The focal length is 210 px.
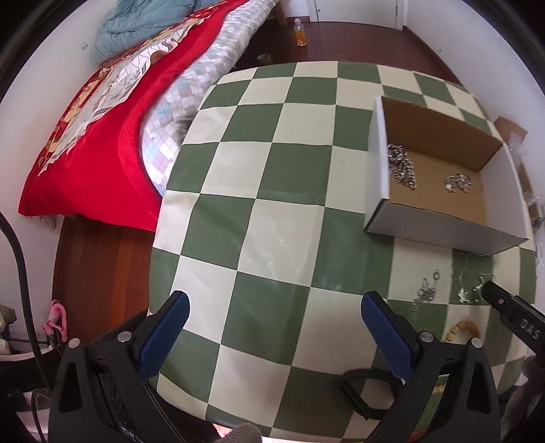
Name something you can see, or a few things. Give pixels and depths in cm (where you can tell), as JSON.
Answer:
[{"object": "small bottle", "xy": [300, 32]}, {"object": "green-and-cream checked table", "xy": [272, 190], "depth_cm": 21.9}, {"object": "red cover", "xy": [95, 163]}, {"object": "wooden bead bracelet", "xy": [459, 327]}, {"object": "beaded silver necklace", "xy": [471, 283]}, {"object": "open white cardboard box", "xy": [374, 177]}]

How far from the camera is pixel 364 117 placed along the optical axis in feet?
0.736

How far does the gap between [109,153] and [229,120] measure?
23.6cm

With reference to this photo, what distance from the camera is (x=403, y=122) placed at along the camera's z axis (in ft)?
0.543

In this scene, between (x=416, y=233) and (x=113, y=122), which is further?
(x=113, y=122)

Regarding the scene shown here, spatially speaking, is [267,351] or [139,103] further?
[139,103]

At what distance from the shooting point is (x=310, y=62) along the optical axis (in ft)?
0.932

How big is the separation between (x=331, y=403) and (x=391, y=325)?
140mm

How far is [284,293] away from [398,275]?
108mm

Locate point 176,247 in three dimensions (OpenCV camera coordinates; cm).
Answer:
(-11.4, 1.9, 22.5)

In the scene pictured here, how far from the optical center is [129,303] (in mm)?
704

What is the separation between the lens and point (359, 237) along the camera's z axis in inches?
7.31

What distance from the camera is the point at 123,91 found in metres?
0.376

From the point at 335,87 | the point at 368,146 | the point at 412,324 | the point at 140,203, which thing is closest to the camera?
the point at 412,324

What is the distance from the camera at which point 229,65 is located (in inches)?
15.87

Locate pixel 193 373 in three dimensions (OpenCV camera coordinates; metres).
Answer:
(-0.086, 0.154, 0.176)

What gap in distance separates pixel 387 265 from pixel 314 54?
4.563ft

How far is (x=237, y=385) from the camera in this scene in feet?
0.542
